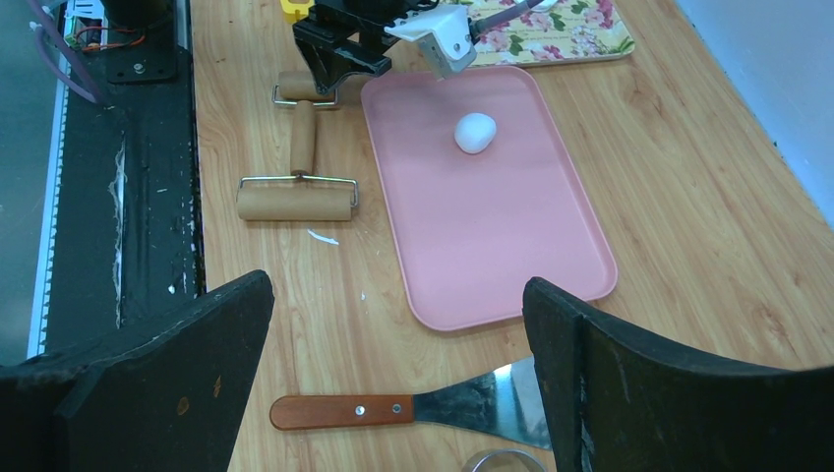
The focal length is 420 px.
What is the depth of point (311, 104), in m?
0.46
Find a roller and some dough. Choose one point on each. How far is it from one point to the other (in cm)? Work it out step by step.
Roller: pixel (308, 201), depth ≈ 41.3 cm
Dough: pixel (476, 128), depth ≈ 45.2 cm
Difference across the image ≈ 18.9 cm
Depth difference = 45.2 − 41.3 = 3.9 cm
Total distance = √(difference across the image² + depth difference²) = √(18.9² + 3.9²) = 19.3 cm
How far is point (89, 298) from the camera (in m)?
0.36
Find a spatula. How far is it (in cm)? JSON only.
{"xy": [491, 405], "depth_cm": 36.9}
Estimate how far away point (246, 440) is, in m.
0.34
